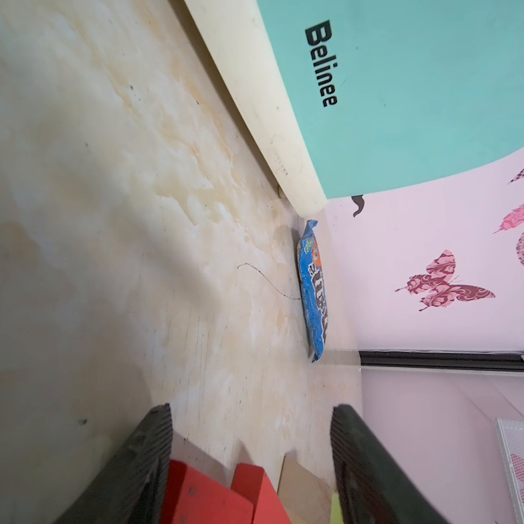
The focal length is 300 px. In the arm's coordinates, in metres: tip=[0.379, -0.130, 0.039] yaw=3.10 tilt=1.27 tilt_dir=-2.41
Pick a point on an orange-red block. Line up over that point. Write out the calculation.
Orange-red block: at (251, 484)
Going straight down, the gripper lands at: (170, 415)
Offset right in the image ≈ 0.053 m
Offset up in the image ≈ -0.037 m
Image right, in the arm's axes = (cos(yaw), sin(yaw)) = (cos(3.10), sin(3.10)) = (-0.999, 0.042)
Image up, in the arm's axes = (-sin(yaw), cos(yaw)) = (-0.042, -0.999)
Move = offset right × image right + offset up × image up = 0.053 × (-0.999, 0.042) + (-0.037) × (-0.042, -0.999) = (-0.051, 0.039) m
Goal = tip + move = (0.379, -0.130) + (-0.051, 0.039) = (0.328, -0.091) m
Length of the move = √((-0.051)² + 0.039²) = 0.064 m
Already lined up (within 0.02 m)? 0.064 ≥ 0.02, so no
